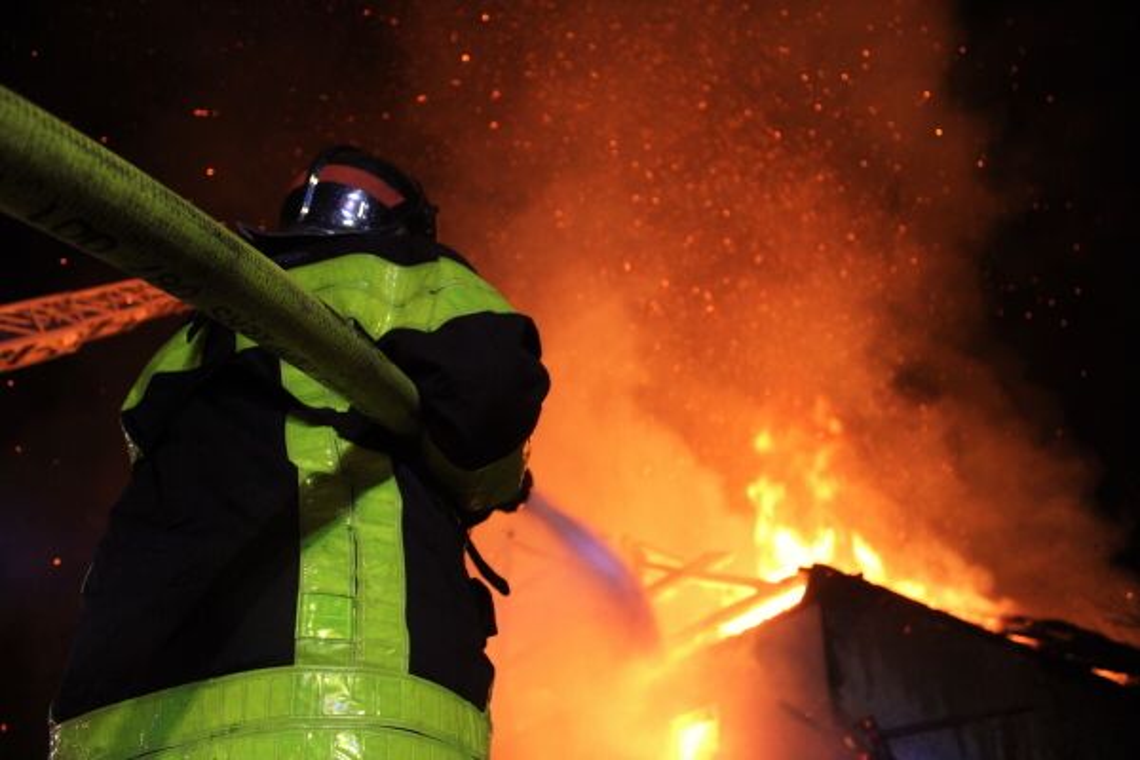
What is the longest measurement of the black helmet at pixel (352,198)? A rough figure will do.
31 cm
I'm trying to figure out if the black helmet at pixel (352,198) or the reflective stripe at pixel (346,551) is closer to the camera. Which?
The reflective stripe
